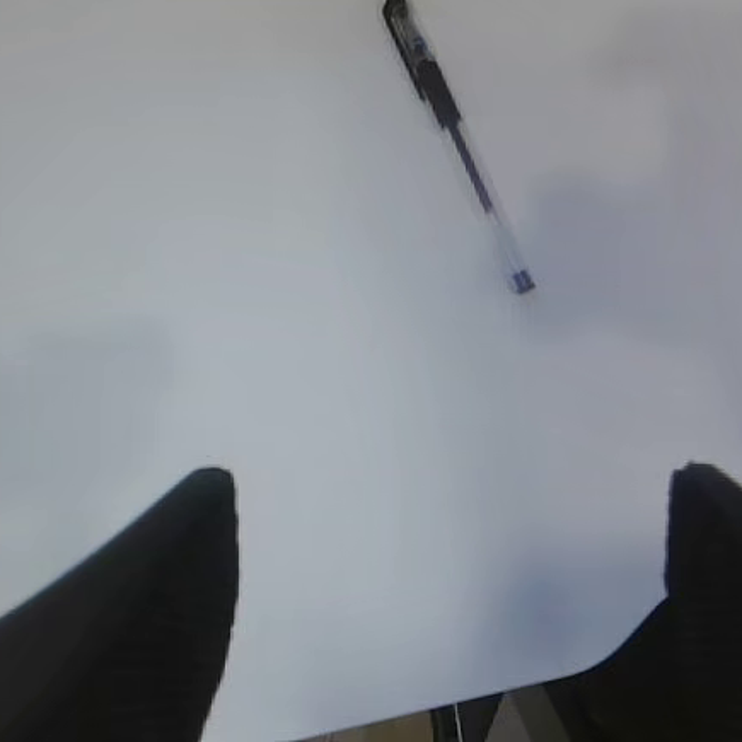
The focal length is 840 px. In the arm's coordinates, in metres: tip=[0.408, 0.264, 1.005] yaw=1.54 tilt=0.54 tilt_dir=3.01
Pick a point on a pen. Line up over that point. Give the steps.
Pen: pixel (425, 72)
Spot straight below the gripper: (411, 476)
Error right in the picture ≈ 0.005 m
Error up in the picture ≈ 0.178 m
Picture right, in the arm's axes = (cos(yaw), sin(yaw)) = (cos(1.54), sin(1.54)) = (0.031, 1.000)
Picture up, in the arm's axes = (-sin(yaw), cos(yaw)) = (-1.000, 0.031)
Move = error right · picture right + error up · picture up = 0.005 · (0.031, 1.000) + 0.178 · (-1.000, 0.031) = (-0.178, 0.011) m
Target = tip + move = (0.408, 0.264) + (-0.178, 0.011) = (0.230, 0.275) m
Length of the move = √((-0.178)² + 0.011²) = 0.178 m
Already lined up (within 0.02 m)? 0.178 ≥ 0.02, so no
